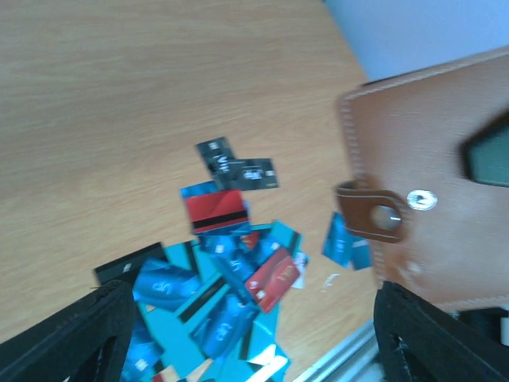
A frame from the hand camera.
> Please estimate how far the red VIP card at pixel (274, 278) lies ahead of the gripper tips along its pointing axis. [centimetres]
Along the gripper's pointing direction, the red VIP card at pixel (274, 278) lies ahead of the fingertips by 27.2 cm.
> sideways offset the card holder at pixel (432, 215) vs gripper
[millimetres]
The sideways correction needed to align the end effector with the card holder at pixel (432, 215) is 73 mm right.
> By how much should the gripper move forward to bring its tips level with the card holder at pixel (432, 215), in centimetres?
Along where the gripper points, the separation between its tips and the card holder at pixel (432, 215) is 4.0 cm.
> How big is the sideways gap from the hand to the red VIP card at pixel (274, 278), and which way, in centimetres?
Lining my fingers up with the red VIP card at pixel (274, 278) takes a sideways move of 2.7 cm right.
